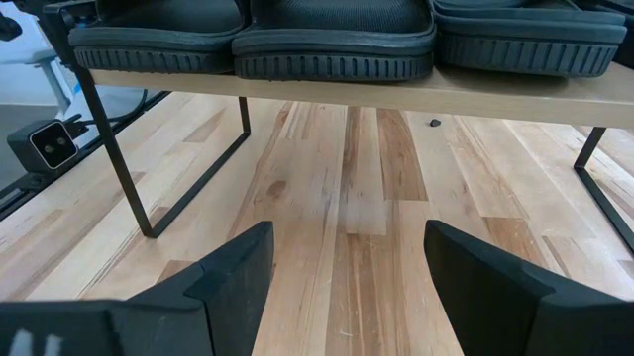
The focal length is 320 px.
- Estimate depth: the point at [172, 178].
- 35.8 centimeters.
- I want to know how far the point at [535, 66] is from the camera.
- 14.8 centimeters.
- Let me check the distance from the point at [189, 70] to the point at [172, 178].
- 22.6 centimeters.
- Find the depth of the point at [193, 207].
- 31.8 centimeters.
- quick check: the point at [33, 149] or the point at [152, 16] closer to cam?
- The point at [152, 16].
